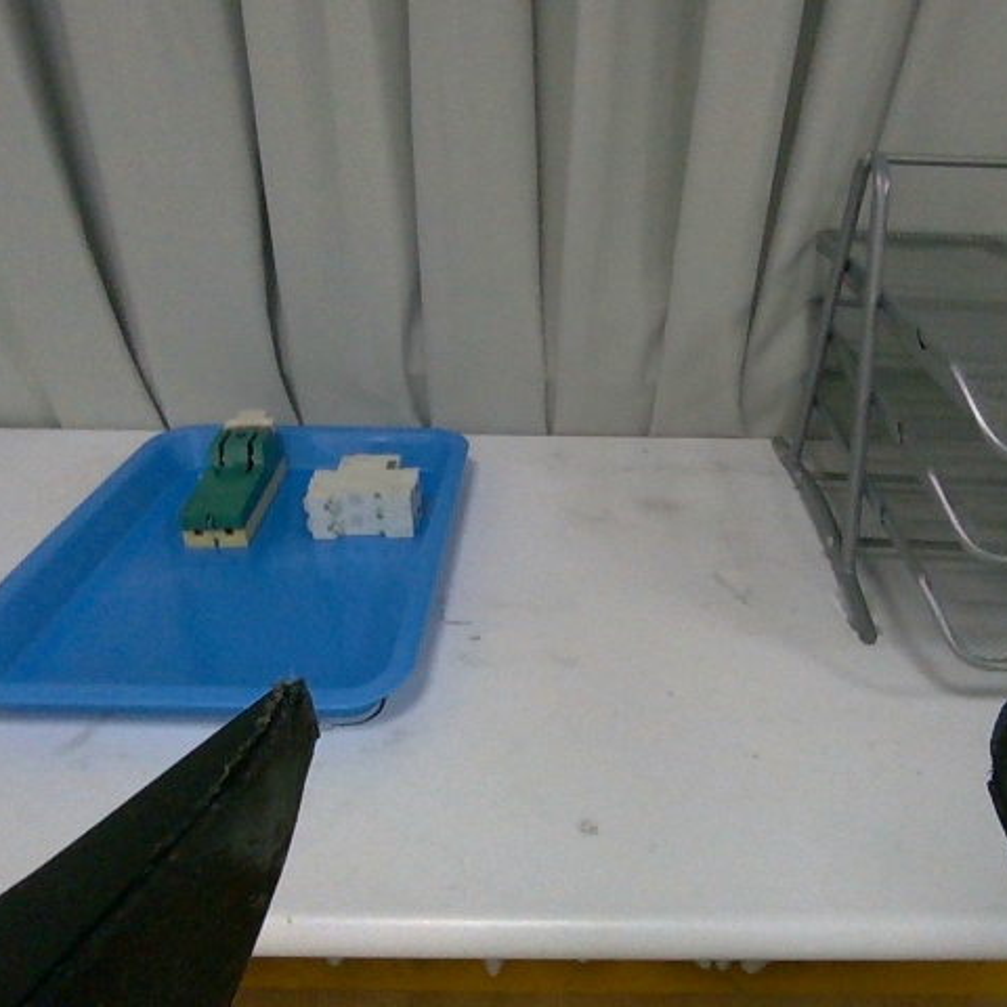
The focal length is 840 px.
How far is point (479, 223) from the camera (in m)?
0.639
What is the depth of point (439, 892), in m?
0.365
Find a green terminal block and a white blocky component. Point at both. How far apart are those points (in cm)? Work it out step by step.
Green terminal block: pixel (225, 508), depth: about 59.2 cm
White blocky component: pixel (370, 494), depth: about 59.3 cm
Offset across the image: about 10.3 cm
Depth offset = 59.3 - 59.2 = 0.1 cm
Total distance = sqrt(offset across the image^2 + depth offset^2) = sqrt(10.3^2 + 0.1^2) = 10.3 cm
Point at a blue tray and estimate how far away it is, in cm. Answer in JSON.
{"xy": [129, 619], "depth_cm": 53.2}
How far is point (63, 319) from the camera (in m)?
0.687
